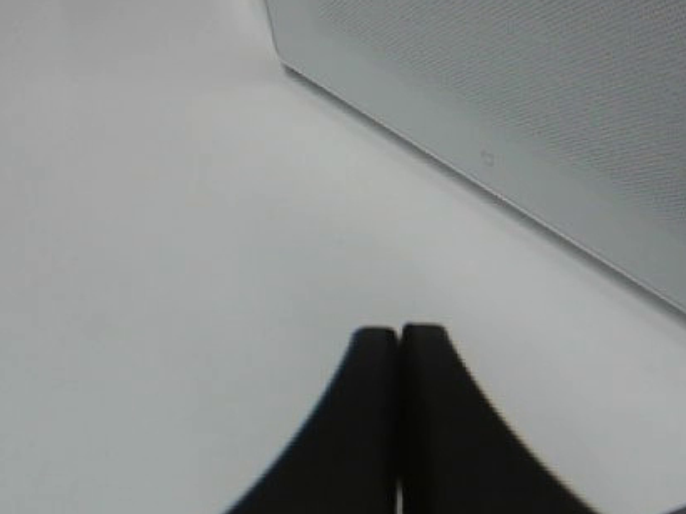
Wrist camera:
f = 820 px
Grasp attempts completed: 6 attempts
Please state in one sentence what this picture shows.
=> The picture shows two dark gripper fingers over a plain pale surface, with part of a light grey object at the upper right.
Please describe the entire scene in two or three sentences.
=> A plain, pale surface fills most of the view, with two dark gripper fingers close together at the bottom. At the upper right is part of a light grey object with a finely textured panel and a smooth border. No small loose items are visible on the open surface.
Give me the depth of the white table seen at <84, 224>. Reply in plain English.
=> I'd estimate 48.6cm.
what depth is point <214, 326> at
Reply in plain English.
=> The depth is 43.2cm.
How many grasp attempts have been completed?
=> 6 attempts have been completed.
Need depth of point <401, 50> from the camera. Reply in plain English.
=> 42.2cm.
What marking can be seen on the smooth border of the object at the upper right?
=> There is a small, faint outlined mark on the border.
